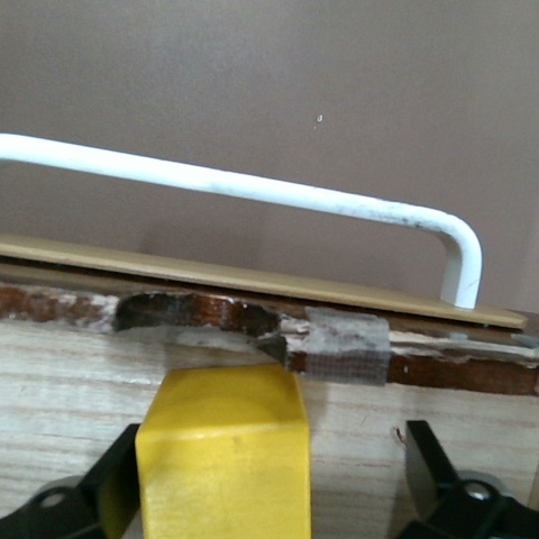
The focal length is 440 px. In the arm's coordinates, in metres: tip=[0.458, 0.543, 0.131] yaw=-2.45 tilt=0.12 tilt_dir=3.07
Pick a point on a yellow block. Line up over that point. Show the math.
Yellow block: at (224, 440)
Spot straight below the gripper: (279, 429)
Offset right in the picture ≈ -0.016 m
Offset up in the picture ≈ 0.021 m (measured parallel to the ground, though from here the point appears below the landing spot)
Picture right, in the arm's axes = (cos(yaw), sin(yaw)) = (cos(-2.45), sin(-2.45)) = (-0.770, -0.638)
Picture up, in the arm's axes = (-sin(yaw), cos(yaw)) = (0.638, -0.770)
Move = offset right * picture right + offset up * picture up = -0.016 * (-0.770, -0.638) + 0.021 * (0.638, -0.770) = (0.026, -0.006) m
Goal = tip + move = (0.458, 0.543) + (0.026, -0.006) = (0.484, 0.537) m
Distance to move = sqrt(0.026^2 + (-0.006)^2) = 0.027 m
Already lined up (within 0.02 m)? 0.027 >= 0.02, so no
